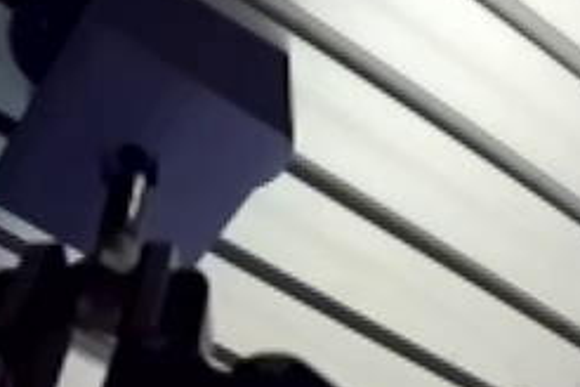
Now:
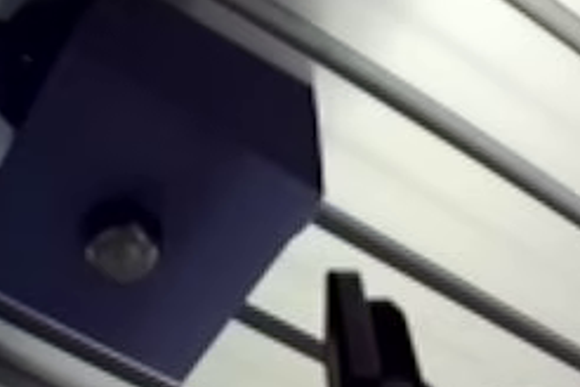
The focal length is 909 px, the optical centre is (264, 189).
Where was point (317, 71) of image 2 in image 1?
[292, 41]
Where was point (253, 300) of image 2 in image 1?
[230, 237]
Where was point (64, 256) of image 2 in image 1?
[78, 195]
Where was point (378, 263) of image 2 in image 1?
[344, 209]
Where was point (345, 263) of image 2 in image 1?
[315, 208]
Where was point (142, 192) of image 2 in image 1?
[145, 138]
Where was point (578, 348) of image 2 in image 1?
[522, 293]
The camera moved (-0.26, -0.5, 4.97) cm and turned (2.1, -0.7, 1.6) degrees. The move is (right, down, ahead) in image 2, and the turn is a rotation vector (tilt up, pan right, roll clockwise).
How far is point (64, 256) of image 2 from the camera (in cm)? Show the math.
In image 1: (78, 195)
Lens distortion: small
Without the rotation = (78, 195) rotated by (-2.1, 0.7, -1.6) degrees = (90, 233)
Parallax in x = 90 - 64 = 26 px
Pixels from centre = 90 - 264 = -174 px
Depth = (focal length × move right - pixels from centre × move ahead) / parallax = (909 × (-0.26) - (-174) × 4.97) / 26 = (-236.34 - (-864.78)) / 26 = 628.44 / 26 = 24.2 cm
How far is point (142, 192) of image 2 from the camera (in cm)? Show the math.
In image 1: (145, 138)
Lens distortion: small
Without the rotation = (145, 138) rotated by (-2.1, 0.7, -1.6) degrees = (156, 175)
Parallax in y = 175 - 192 = -17 px
Pixels from centre = 175 - 189 = -14 px
Depth = (focal length × move down - pixels from centre × move ahead) / parallax = (909 × (-0.5) - (-14) × 4.97) / (-17) = (-454.5 - (-69.58)) / (-17) = -384.92 / (-17) = 22.6 cm
